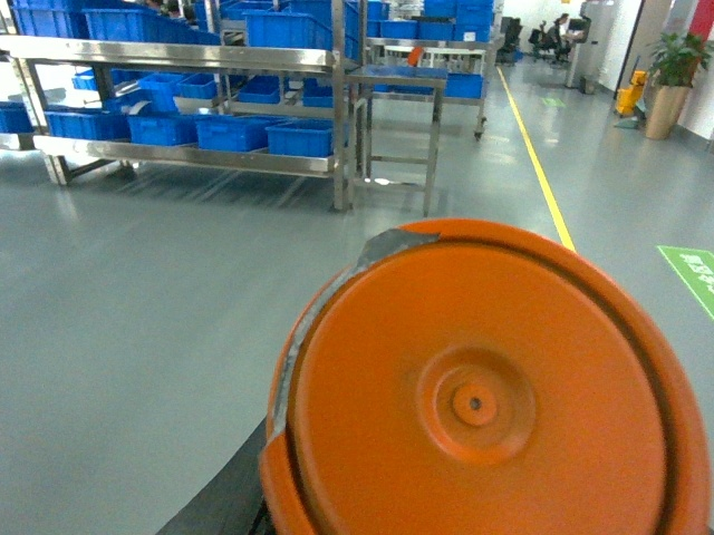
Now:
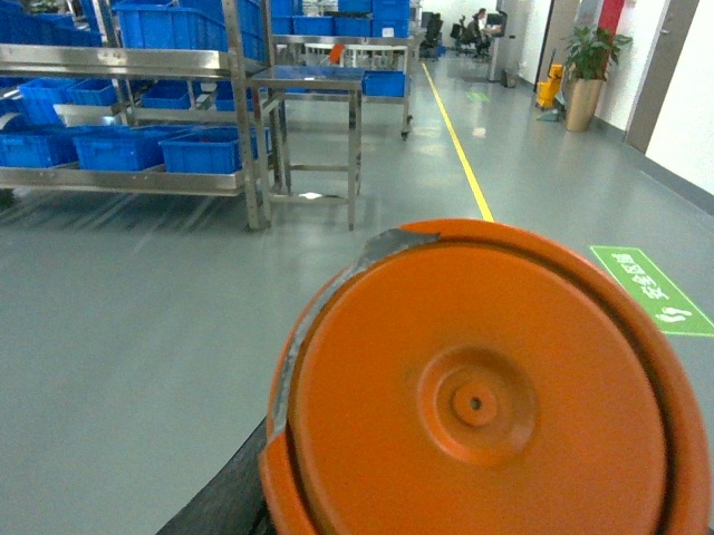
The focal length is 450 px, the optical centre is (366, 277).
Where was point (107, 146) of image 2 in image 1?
[222, 130]
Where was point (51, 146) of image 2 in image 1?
[177, 128]
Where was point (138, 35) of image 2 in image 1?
[262, 35]
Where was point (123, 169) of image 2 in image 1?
[232, 150]
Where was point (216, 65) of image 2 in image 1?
[322, 62]
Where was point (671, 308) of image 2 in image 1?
out of view
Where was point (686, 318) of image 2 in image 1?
out of view
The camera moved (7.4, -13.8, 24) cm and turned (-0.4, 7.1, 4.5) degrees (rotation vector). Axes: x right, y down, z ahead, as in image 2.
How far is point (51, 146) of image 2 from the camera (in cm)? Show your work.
Match in image 1: (177, 128)
Lens distortion: small
Without the rotation = (177, 128) rotated by (0.4, -7.1, -4.5) degrees = (95, 133)
Parallax in x = 95 − 51 = 44 px
Pixels from centre = 95 − 366 = -271 px
Depth = (focal length × move right − pixels from centre × move ahead) ÷ parallax = (450 × 7.4 − (-271) × 24) ÷ 44 = (3330 − (-6504)) ÷ 44 = 9834 ÷ 44 = 223.5 cm
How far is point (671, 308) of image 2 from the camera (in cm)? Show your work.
Match in image 1: out of view, so can't triangulate
Depth ≈ 192.9 cm
